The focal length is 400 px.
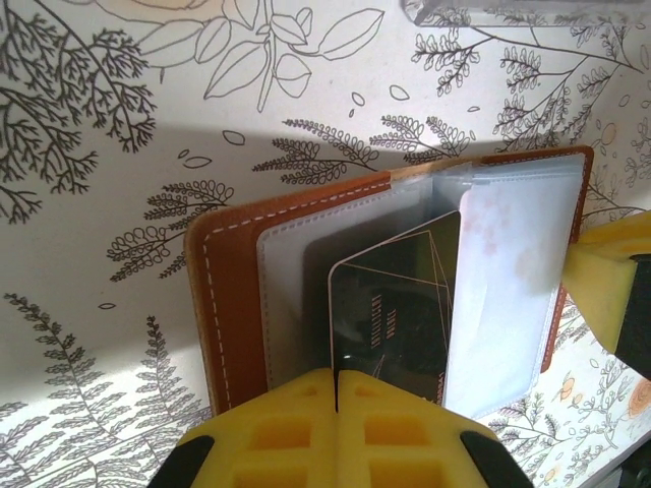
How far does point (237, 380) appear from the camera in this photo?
0.09m

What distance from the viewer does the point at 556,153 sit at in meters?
0.14

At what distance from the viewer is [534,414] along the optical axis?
0.21 metres

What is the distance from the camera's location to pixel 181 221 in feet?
0.31

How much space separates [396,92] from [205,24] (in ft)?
0.17

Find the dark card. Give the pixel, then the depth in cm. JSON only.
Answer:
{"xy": [392, 305], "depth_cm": 10.4}

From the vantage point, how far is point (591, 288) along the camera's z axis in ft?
0.46

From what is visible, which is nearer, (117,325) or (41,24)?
(41,24)

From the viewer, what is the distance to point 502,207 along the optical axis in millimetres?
123

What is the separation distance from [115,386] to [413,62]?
0.380ft

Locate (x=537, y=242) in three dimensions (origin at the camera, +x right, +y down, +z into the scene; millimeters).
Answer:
(72, -1, 136)

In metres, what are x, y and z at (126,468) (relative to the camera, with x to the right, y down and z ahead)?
(-0.055, 0.061, 0.107)

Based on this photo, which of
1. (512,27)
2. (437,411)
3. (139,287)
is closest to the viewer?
(437,411)

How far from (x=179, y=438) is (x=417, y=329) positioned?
74mm

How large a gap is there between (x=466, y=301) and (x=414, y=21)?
0.08 metres

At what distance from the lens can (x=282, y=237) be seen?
0.301ft

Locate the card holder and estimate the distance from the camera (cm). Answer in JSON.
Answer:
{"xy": [229, 295], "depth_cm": 8.8}

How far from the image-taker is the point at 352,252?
0.345ft

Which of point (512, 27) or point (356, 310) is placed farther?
point (512, 27)
